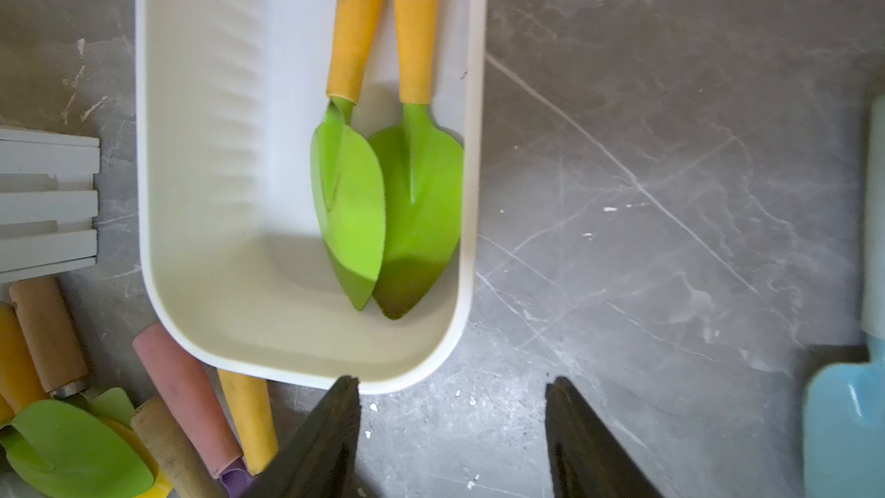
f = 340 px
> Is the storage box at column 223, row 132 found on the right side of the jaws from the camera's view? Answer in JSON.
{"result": false}
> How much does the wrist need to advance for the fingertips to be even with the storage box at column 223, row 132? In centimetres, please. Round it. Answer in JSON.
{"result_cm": 13}
